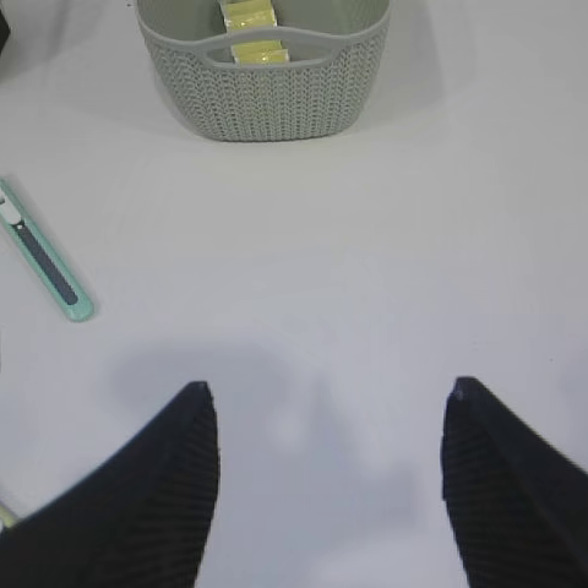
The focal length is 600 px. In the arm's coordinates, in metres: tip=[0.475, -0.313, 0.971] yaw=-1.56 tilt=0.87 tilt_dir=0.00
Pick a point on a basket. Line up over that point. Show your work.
Basket: pixel (310, 97)
Where the gripper would land: (316, 494)
Gap right in the picture ≈ -0.003 m
Gap up in the picture ≈ 0.226 m
Picture right, in the arm's axes = (cos(yaw), sin(yaw)) = (cos(-1.56), sin(-1.56)) = (0.011, -1.000)
Picture up, in the arm's axes = (-sin(yaw), cos(yaw)) = (1.000, 0.011)
Move = gap right · picture right + gap up · picture up = -0.003 · (0.011, -1.000) + 0.226 · (1.000, 0.011) = (0.226, 0.005) m
Target = tip + move = (0.475, -0.313) + (0.226, 0.005) = (0.701, -0.308) m
Distance to move = √(0.226² + 0.005²) = 0.226 m
Lined up to begin with (within 0.02 m)? 0.226 ≥ 0.02, so no
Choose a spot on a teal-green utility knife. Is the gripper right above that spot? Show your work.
Teal-green utility knife: pixel (45, 262)
Where the gripper would land: (316, 494)
Gap right in the picture ≈ -0.157 m
Gap up in the picture ≈ 0.130 m
Picture right, in the arm's axes = (cos(yaw), sin(yaw)) = (cos(-1.56), sin(-1.56)) = (0.011, -1.000)
Picture up, in the arm's axes = (-sin(yaw), cos(yaw)) = (1.000, 0.011)
Move = gap right · picture right + gap up · picture up = -0.157 · (0.011, -1.000) + 0.130 · (1.000, 0.011) = (0.128, 0.158) m
Target = tip + move = (0.475, -0.313) + (0.128, 0.158) = (0.603, -0.155) m
Distance to move = √(0.128² + 0.158²) = 0.203 m
Lined up (within 0.02 m)? 0.203 ≥ 0.02, so no
